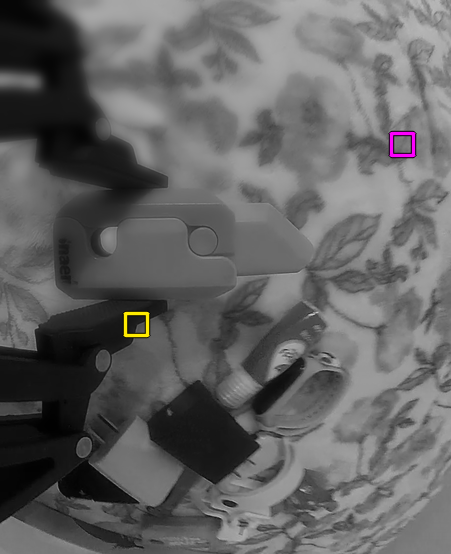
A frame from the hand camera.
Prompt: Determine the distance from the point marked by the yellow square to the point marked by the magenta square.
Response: 21.1 cm

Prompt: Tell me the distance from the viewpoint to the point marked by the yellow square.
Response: 9.7 cm

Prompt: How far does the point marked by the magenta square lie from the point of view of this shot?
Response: 17.8 cm

